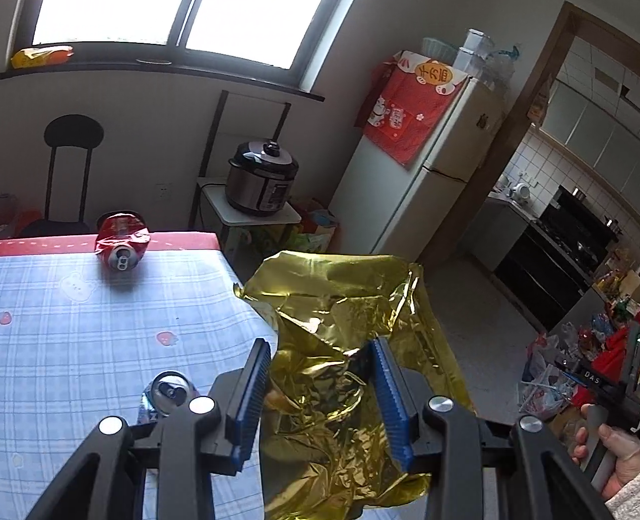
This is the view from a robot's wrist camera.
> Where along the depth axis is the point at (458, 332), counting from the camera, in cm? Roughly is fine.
200 cm
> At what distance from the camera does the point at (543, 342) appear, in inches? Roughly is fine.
79 in
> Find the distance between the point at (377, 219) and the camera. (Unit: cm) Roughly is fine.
160 cm
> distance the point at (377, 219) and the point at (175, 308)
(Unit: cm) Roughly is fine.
131 cm
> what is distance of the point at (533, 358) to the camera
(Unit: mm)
1903 mm
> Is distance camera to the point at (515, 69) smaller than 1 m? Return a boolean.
false
